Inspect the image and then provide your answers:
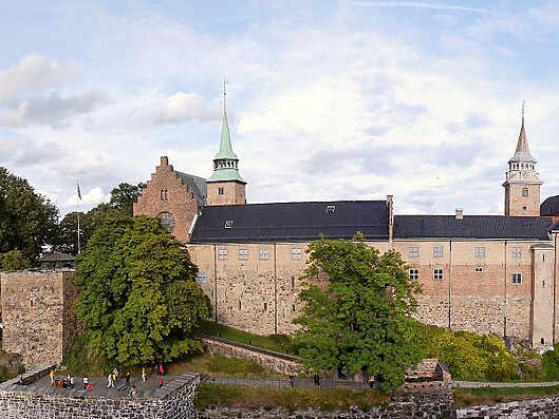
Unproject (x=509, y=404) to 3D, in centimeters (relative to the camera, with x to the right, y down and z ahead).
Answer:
(1206, 1028, 3206)

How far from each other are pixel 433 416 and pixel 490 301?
15.2 m

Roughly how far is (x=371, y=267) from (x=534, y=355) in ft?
52.0

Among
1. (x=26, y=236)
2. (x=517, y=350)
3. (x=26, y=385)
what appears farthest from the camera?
(x=26, y=236)

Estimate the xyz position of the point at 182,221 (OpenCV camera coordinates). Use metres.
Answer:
(-7.73, 0.94, 47.92)

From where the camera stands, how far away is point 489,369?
38457mm

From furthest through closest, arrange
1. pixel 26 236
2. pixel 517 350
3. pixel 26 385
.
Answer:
pixel 26 236 → pixel 517 350 → pixel 26 385

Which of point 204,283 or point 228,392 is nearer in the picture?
point 228,392

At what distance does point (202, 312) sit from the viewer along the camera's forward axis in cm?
3473

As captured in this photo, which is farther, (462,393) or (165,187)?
(165,187)

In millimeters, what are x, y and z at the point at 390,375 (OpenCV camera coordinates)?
(5542, 8320, 30344)

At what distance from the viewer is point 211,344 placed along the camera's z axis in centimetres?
3686

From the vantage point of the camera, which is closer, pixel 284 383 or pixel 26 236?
pixel 284 383

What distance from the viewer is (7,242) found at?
49131 millimetres

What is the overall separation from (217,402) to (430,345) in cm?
1616

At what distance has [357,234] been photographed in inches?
1431

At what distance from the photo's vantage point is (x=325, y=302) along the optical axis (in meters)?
32.4

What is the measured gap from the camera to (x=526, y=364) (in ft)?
132

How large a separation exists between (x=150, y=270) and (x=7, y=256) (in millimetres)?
14629

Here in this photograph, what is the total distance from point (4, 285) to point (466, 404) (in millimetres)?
26988

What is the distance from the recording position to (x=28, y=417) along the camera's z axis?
27711mm

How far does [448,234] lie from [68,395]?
93.8 ft

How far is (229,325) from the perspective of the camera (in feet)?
150
